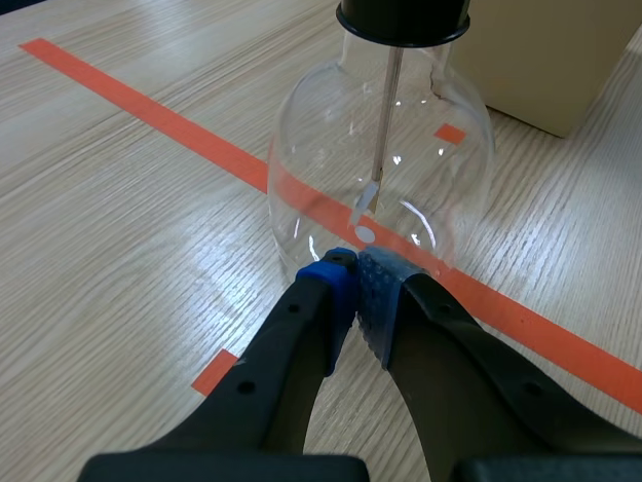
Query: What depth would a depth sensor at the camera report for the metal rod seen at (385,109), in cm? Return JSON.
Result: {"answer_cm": 12.8}
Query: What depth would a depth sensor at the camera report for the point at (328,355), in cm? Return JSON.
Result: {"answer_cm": 10.7}
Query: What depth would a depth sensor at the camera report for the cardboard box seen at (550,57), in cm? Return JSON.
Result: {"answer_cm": 25.1}
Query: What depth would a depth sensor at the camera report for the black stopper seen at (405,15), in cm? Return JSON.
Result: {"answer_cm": 10.9}
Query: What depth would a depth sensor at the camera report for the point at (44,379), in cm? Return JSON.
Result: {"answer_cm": 16.4}
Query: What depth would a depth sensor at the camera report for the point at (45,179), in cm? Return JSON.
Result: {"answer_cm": 23.4}
